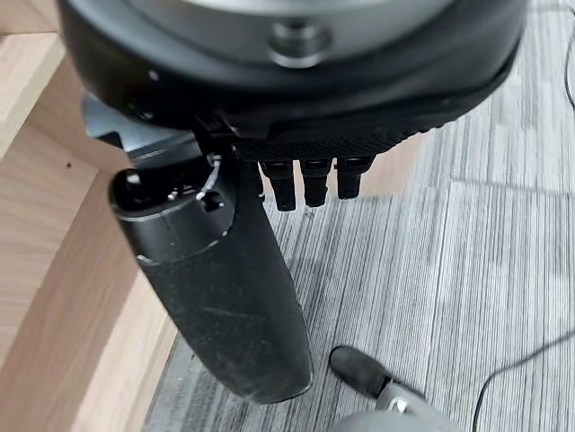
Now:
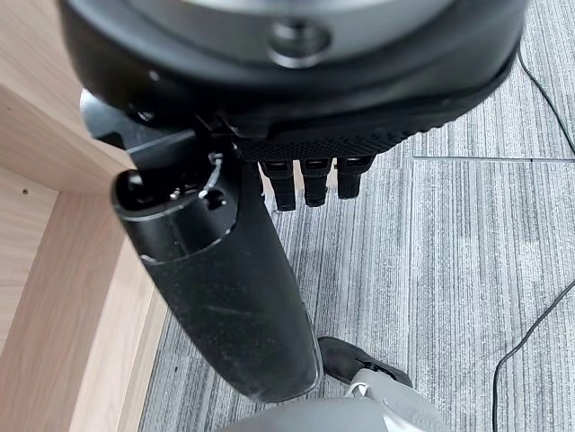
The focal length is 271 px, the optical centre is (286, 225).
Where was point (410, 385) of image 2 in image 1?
[426, 404]
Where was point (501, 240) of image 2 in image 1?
[532, 272]
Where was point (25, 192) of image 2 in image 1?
[69, 166]
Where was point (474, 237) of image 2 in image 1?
[505, 265]
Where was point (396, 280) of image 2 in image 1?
[422, 298]
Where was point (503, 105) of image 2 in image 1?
[545, 139]
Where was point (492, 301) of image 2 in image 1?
[517, 332]
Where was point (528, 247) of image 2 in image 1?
[558, 283]
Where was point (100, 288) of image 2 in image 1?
[130, 268]
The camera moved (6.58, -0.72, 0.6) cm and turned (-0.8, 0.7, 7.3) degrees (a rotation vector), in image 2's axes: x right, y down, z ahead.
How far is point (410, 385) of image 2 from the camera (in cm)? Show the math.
Match in image 1: (426, 404)
Lens distortion: small
Corrected for the turn = (426, 404) rotated by (0.8, -0.7, -7.3) degrees = (442, 379)
Shift in x = 442 - 410 = 32 px
Pixels from centre = 442 - 286 = 156 px
Depth = (focal length * move right - pixels from centre * move ahead) / shift = (271 * 6.58 - 156 * 0.6) / 32 = (1783.18 - 93.6) / 32 = 1689.58 / 32 = 52.8 cm
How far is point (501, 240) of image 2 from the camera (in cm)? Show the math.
Match in image 1: (532, 272)
Lens distortion: small
Corrected for the turn = (532, 272) rotated by (0.8, -0.7, -7.3) degrees = (529, 237)
Shift in x = 529 - 501 = 28 px
Pixels from centre = 529 - 286 = 243 px
Depth = (focal length * move right - pixels from centre * move ahead) / shift = (271 * 6.58 - 243 * 0.6) / 28 = (1783.18 - 145.8) / 28 = 1637.38 / 28 = 58.5 cm
